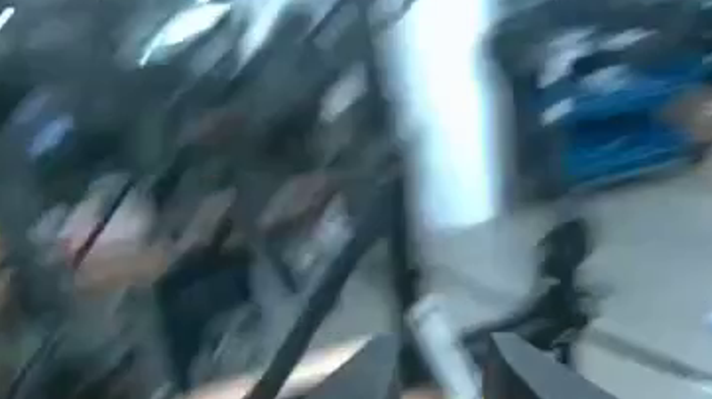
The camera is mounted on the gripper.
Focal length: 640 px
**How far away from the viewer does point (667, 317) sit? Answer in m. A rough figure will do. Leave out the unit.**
2.8

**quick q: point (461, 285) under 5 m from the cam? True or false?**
true

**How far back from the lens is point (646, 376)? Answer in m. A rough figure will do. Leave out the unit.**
2.4

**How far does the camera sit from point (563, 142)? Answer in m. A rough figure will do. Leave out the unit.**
4.5

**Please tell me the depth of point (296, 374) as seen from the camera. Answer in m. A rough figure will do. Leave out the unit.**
0.8

